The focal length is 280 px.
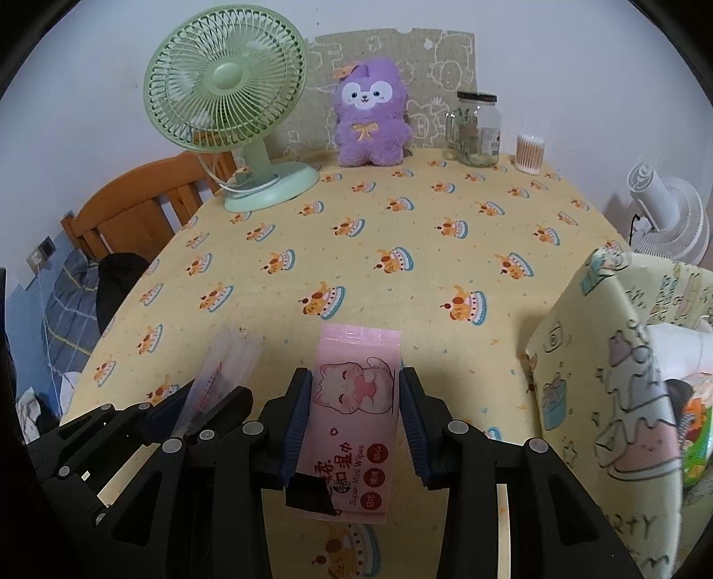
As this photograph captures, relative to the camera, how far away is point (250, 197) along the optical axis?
37.8 cm

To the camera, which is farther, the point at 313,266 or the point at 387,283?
the point at 313,266

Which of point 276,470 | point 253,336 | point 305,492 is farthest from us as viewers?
point 253,336

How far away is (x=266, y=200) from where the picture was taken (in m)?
0.378

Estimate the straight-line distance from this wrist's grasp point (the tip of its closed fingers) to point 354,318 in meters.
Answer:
0.085

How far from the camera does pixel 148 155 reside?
499mm

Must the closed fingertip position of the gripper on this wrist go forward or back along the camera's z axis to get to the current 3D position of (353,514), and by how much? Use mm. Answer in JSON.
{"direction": "back", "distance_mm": 43}

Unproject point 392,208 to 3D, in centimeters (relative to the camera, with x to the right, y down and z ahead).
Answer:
(4.7, -12.1, 31.9)

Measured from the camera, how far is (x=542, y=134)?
0.408 m

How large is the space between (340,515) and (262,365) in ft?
0.418

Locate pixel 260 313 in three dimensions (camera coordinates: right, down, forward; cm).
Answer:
(-8.0, 0.6, 22.6)

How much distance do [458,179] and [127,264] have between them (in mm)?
825

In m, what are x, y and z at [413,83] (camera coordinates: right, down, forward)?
(0.116, -0.436, 0.394)

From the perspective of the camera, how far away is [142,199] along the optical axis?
579 millimetres

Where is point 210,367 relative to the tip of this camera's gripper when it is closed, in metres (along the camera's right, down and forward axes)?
(-0.081, -0.003, 0.007)

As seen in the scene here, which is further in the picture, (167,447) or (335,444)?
(335,444)

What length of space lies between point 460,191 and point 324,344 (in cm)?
32.0

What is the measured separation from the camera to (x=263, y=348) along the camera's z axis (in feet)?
0.657

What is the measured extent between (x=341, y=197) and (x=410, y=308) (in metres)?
0.222

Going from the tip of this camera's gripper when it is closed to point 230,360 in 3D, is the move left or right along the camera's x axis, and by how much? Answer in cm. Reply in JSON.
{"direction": "left", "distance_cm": 7.1}

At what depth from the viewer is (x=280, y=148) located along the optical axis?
524 mm

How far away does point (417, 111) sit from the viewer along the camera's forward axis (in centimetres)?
44.0

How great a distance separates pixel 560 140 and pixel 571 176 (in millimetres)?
100

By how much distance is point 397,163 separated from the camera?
0.429m

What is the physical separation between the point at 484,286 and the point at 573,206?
0.272 m

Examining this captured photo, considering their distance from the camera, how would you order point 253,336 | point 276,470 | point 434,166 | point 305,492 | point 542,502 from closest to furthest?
point 542,502 → point 276,470 → point 305,492 → point 253,336 → point 434,166
